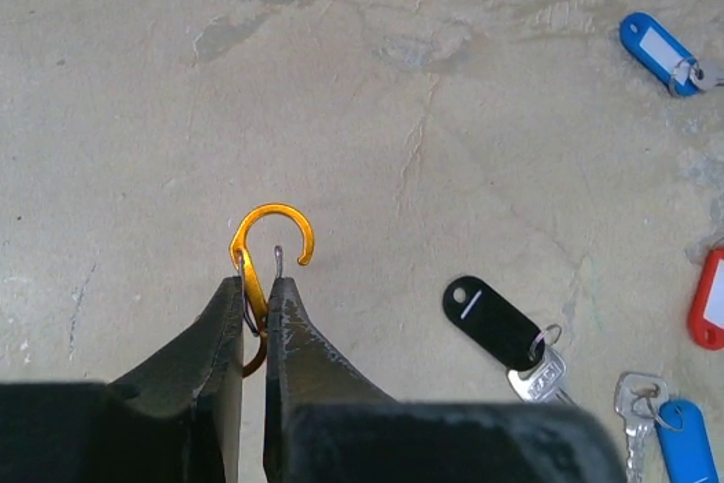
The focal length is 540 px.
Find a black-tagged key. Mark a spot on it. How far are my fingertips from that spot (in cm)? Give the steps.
Where the fingertips would meet: pixel (260, 290), depth ~ 14.8 cm
Black-tagged key: pixel (493, 322), depth ~ 22.2 cm
Ahead = object depth - fingertip depth = 22.2 - 14.8 = 7.4 cm
Right of the fingertips ~ 9.3 cm
Down from the fingertips ~ 2.6 cm
Total distance = sqrt(ahead**2 + right**2 + down**2) = sqrt(7.4**2 + 9.3**2 + 2.6**2) = 12.2 cm
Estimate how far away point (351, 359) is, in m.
0.21
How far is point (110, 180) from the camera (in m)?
0.21
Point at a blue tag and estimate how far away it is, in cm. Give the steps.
Pixel: (646, 37)
Edge pixels: (625, 17), (699, 91)
Apparent size = sqrt((699 - 625)**2 + (91 - 17)**2) = 105 px
Physical size ~ 5.0 cm
Depth = focal length * physical size / apparent size = 540 * 5.0 / 105 = 25.7 cm
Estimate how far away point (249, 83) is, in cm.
21.9
